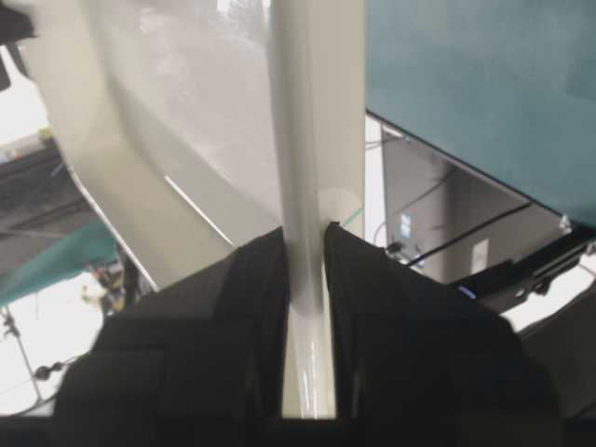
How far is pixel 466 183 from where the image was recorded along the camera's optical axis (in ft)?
3.894

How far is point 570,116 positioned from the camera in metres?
0.604

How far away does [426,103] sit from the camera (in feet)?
2.593

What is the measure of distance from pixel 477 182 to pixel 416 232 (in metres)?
0.285

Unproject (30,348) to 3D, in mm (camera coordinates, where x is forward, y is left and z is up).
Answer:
(4400, 1922, -849)

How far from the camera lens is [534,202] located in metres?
0.704

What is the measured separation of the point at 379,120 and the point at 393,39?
0.453 ft

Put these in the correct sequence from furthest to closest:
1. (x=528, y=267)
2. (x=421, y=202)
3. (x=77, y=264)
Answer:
1. (x=77, y=264)
2. (x=421, y=202)
3. (x=528, y=267)

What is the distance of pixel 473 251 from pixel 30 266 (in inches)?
109.12

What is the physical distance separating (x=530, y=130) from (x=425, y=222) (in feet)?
2.359

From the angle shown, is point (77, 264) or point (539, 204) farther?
point (77, 264)

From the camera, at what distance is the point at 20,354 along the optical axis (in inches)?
170.95

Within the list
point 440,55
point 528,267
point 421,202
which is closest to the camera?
point 528,267

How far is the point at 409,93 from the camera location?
813 millimetres

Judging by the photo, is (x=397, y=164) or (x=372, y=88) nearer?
(x=372, y=88)

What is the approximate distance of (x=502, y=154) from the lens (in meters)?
0.710

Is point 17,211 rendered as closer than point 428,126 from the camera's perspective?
No

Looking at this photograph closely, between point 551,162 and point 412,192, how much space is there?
2.328 feet

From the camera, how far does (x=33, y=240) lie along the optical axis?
3.749 meters

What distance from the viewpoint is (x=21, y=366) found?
14.347ft

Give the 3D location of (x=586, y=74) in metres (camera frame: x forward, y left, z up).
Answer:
(0.568, -0.274, 0.148)

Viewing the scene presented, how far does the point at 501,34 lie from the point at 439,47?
0.329 feet

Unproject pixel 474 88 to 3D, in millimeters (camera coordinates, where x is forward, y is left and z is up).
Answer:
(703, -209, 167)
